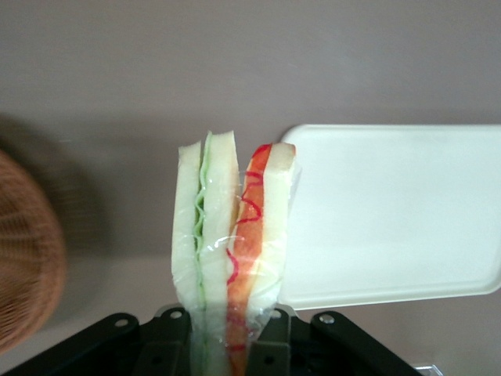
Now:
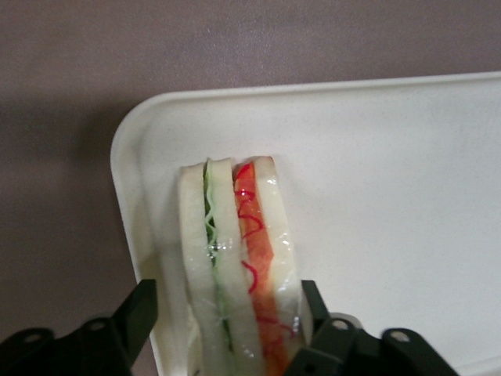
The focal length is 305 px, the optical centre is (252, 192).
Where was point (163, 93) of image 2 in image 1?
[302, 122]
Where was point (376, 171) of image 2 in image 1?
[387, 164]
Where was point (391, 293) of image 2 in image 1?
[390, 229]
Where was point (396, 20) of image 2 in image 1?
[402, 99]
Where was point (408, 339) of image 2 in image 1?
on the gripper
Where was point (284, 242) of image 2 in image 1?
moved
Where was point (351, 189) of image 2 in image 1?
[375, 171]
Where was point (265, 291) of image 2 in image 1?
moved
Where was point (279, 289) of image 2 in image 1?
moved
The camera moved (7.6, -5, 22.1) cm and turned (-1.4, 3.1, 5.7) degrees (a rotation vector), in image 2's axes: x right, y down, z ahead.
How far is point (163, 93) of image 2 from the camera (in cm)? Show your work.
Same point in image 1: (302, 122)
Lens distortion: small
Without the rotation = (302, 122) rotated by (1.4, -3.1, -5.7) degrees = (278, 111)
Parallax in x = 278 − 163 = 115 px
Pixels from centre = 278 − 252 = 26 px
Depth = (focal length × move right − pixels from centre × move ahead) / parallax = (305 × 7.6 − 26 × 22.1) / 115 = (2318 − 574.6) / 115 = 1743.4 / 115 = 15.2 cm
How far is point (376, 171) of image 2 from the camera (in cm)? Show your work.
Same point in image 1: (387, 164)
Lens distortion: small
Without the rotation = (387, 164) rotated by (1.4, -3.1, -5.7) degrees = (364, 145)
Parallax in y = 145 − 171 = -26 px
Pixels from centre = 145 − 192 = -47 px
Depth = (focal length × move down − pixels from centre × move ahead) / parallax = (305 × (-5) − (-47) × 22.1) / (-26) = (-1525 − (-1038.7)) / (-26) = -486.3 / (-26) = 18.7 cm
